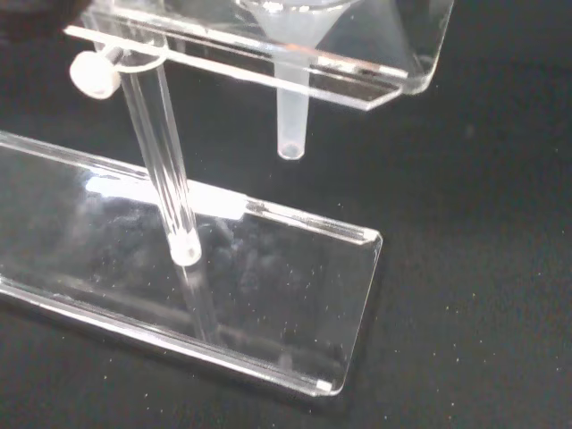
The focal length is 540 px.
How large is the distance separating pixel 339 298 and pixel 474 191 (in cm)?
11.5

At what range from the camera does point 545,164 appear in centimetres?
35.0

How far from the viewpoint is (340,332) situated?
275 mm

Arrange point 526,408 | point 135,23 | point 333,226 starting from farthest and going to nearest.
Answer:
point 333,226, point 526,408, point 135,23

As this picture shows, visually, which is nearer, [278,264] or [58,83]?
[278,264]

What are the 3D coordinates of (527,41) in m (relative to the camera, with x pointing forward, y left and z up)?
(0.430, -0.186, 0.136)

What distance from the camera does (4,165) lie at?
0.34 metres

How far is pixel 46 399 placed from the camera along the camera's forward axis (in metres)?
0.25

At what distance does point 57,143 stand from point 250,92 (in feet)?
0.43

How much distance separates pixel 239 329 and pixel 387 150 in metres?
0.16

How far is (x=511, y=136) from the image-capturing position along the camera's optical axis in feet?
1.20

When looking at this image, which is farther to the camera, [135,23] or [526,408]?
[526,408]

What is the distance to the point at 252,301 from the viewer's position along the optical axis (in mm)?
284

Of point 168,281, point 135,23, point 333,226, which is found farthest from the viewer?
point 333,226

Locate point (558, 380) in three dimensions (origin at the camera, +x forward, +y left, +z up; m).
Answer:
(0.264, -0.129, -0.079)

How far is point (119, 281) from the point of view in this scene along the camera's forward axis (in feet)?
0.95

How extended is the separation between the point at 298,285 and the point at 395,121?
0.481 feet

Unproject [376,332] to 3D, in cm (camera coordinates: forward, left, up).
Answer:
(27.7, -4.5, -5.9)

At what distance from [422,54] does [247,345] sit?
181 mm

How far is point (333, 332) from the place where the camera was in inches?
10.82

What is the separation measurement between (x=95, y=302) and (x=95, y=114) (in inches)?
5.71

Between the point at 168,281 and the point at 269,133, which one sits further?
the point at 269,133

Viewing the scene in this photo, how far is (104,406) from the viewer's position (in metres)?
0.25
